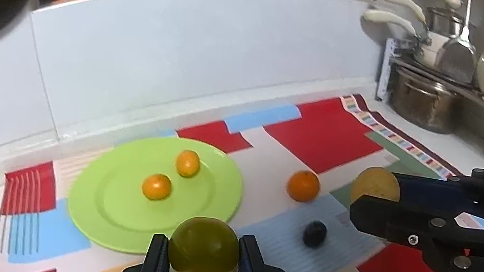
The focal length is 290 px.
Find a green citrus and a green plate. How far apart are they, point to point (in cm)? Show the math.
Green citrus: pixel (203, 250), depth ≈ 10.5 cm
Green plate: pixel (111, 217), depth ≈ 32.8 cm
Offset across the image ≈ 11.2 cm
Depth offset = 32.8 - 10.5 = 22.3 cm
Total distance = √(offset across the image² + depth offset²) = √(11.2² + 22.3²) = 25.0 cm
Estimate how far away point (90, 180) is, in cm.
37.3
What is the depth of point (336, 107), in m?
0.558
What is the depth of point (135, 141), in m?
0.437
